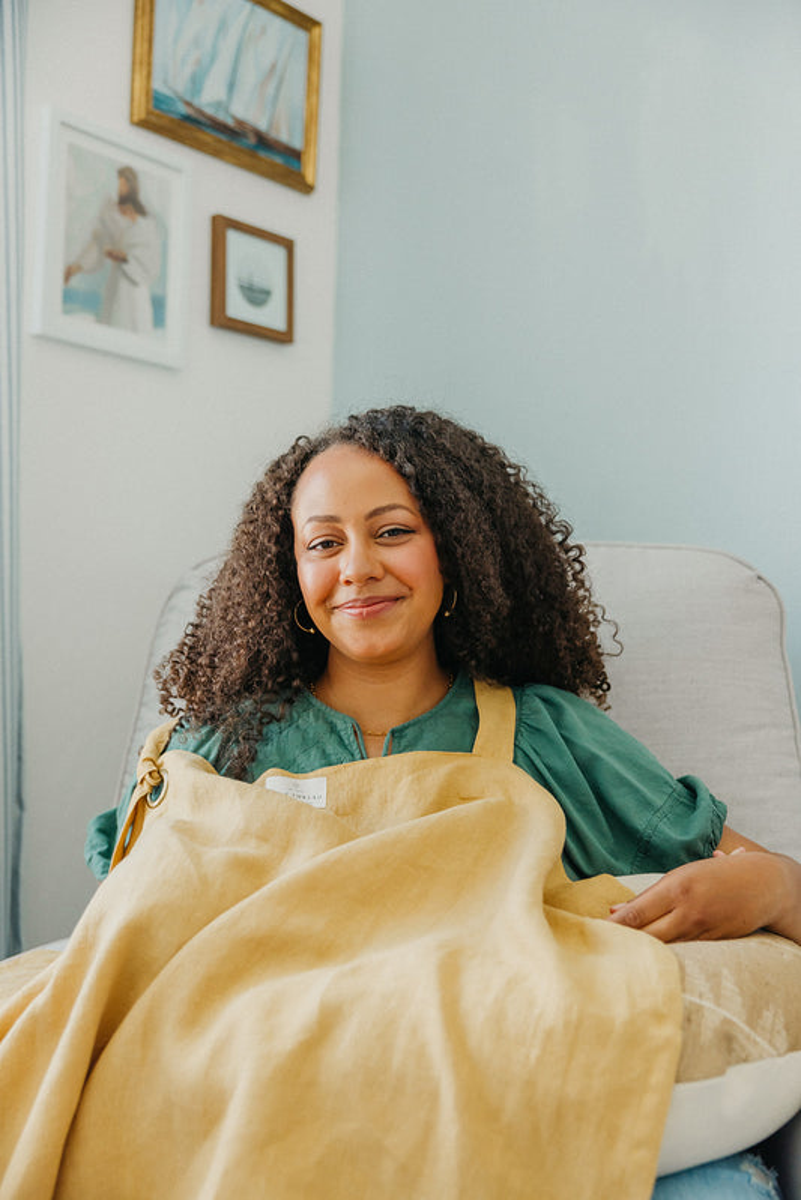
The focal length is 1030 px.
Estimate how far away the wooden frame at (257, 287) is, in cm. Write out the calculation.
Opposite edges: (252, 226), (251, 336)
True size ≈ 21.6 cm
Apparent size = √((252 − 251)² + (336 − 226)²) = 110 px
Depth = focal length × true size ÷ apparent size = 1030 × 21.6 ÷ 110 = 202.3 cm
